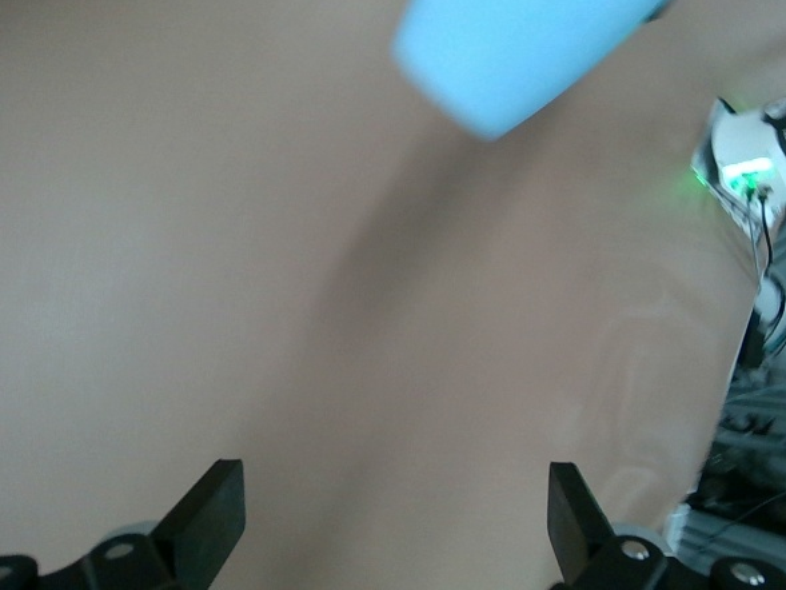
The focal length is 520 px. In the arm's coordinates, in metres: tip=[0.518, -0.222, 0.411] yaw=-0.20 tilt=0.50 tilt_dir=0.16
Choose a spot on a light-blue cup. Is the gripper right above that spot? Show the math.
Light-blue cup: pixel (505, 26)
Where the gripper would land: (240, 369)
Offset right in the picture ≈ 0.028 m
Offset up in the picture ≈ 0.141 m
Picture right, in the arm's axes = (cos(yaw), sin(yaw)) = (cos(-0.20), sin(-0.20)) = (0.980, -0.199)
Picture up, in the arm's axes = (-sin(yaw), cos(yaw)) = (0.199, 0.980)
Move = offset right * picture right + offset up * picture up = 0.028 * (0.980, -0.199) + 0.141 * (0.199, 0.980) = (0.055, 0.133) m
Goal = tip + move = (0.518, -0.222) + (0.055, 0.133) = (0.573, -0.089) m
Length of the move = sqrt(0.055^2 + 0.133^2) = 0.144 m
Lined up (within 0.02 m)? 0.144 >= 0.02, so no
